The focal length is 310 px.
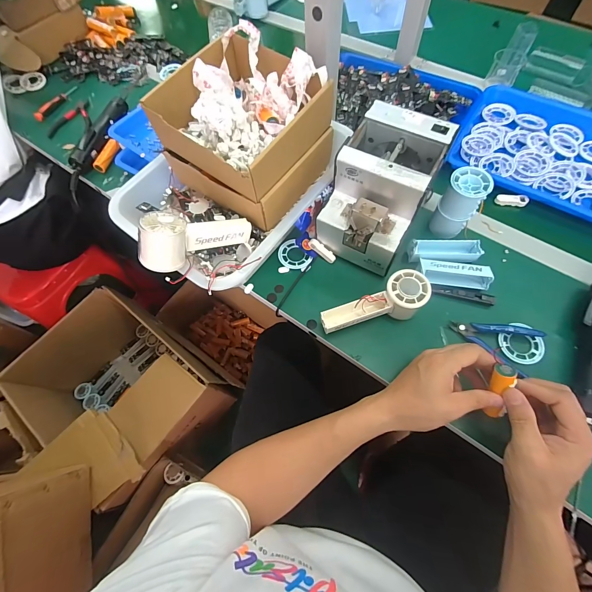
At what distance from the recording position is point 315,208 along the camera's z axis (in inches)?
18.76

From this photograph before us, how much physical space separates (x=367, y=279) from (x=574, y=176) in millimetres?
411

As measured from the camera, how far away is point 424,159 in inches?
17.31

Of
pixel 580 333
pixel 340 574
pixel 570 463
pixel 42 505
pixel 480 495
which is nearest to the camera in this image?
pixel 570 463

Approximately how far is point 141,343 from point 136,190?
866 mm

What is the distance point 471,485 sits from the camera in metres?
0.51

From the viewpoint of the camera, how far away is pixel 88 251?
3.054ft

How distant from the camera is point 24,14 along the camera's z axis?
0.72m

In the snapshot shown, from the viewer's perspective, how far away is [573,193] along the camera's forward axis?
0.53 meters

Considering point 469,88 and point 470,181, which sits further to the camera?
point 469,88

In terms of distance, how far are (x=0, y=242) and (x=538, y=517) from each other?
1.12 meters

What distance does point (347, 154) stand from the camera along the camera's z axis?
40.7cm

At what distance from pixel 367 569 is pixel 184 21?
64.75 inches

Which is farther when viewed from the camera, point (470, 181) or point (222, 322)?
point (222, 322)

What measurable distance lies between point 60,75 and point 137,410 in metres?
0.88

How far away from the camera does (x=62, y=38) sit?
77.9 cm

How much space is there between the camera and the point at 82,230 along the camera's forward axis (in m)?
0.85

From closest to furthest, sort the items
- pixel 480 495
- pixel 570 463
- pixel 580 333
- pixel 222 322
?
1. pixel 570 463
2. pixel 580 333
3. pixel 480 495
4. pixel 222 322

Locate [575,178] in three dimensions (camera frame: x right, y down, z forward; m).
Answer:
(0.480, -0.202, 0.529)

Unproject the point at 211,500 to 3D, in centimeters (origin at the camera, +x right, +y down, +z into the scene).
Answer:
(-9.2, 22.4, 33.7)

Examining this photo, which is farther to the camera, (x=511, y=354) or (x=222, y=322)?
(x=222, y=322)

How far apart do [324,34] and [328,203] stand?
0.22 meters

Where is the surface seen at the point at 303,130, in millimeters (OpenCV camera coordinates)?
(10, -226, 423)
